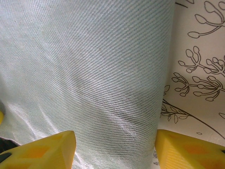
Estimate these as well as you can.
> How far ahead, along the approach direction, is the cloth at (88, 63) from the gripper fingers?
About 1.8 centimeters
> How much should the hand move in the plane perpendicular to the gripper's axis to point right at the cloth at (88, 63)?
Left 1.8 centimeters, then up 4.6 centimeters
